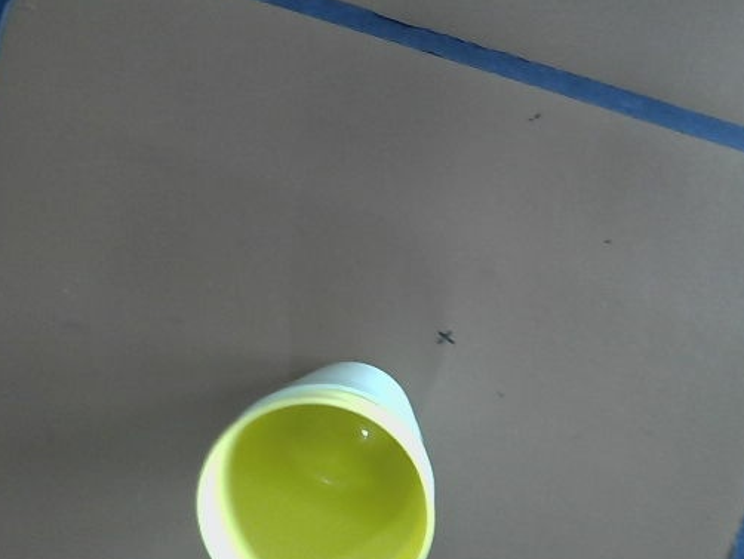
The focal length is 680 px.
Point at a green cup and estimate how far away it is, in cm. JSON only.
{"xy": [316, 488], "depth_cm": 30.8}
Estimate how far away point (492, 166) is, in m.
0.305
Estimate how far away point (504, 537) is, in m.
0.326
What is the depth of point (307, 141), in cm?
30.6
